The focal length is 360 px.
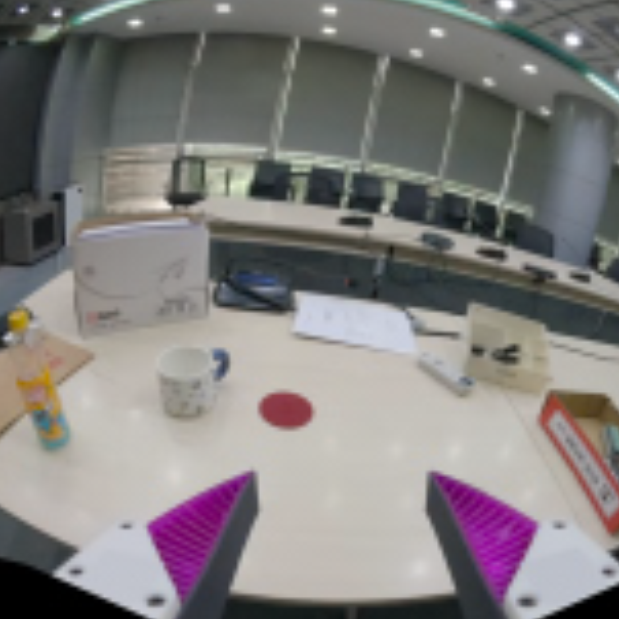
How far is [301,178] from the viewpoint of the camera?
5018 mm

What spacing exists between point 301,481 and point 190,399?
20.5 centimetres

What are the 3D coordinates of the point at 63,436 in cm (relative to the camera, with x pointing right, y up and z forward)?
(-37.5, -17.5, 41.2)

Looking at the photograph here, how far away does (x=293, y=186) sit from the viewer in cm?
506.0

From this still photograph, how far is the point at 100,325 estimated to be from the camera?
2.287ft

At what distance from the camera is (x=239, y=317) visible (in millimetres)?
868

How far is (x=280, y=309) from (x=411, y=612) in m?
1.078

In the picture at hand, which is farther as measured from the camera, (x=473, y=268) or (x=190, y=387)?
(x=473, y=268)

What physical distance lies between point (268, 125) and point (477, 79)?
3.348 m

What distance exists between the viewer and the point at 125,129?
169.68 inches

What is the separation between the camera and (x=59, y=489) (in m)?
0.346

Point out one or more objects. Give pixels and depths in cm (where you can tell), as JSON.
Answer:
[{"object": "pale table", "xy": [358, 461], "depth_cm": 48.9}, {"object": "cardboard box", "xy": [506, 350], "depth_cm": 68.6}, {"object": "red round coaster", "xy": [289, 407], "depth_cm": 58.4}, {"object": "orange-and-white carton", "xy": [608, 457]}, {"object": "white mug", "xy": [194, 383], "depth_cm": 50.3}, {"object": "white box", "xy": [141, 272], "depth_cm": 70.2}]

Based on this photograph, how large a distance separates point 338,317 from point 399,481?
503 millimetres

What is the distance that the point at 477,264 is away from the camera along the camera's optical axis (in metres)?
1.998

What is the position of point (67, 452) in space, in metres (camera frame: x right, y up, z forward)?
(-0.369, -0.199, 0.408)

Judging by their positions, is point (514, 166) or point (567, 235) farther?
point (514, 166)

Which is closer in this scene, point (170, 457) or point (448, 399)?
point (170, 457)

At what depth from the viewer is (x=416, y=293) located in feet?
8.714
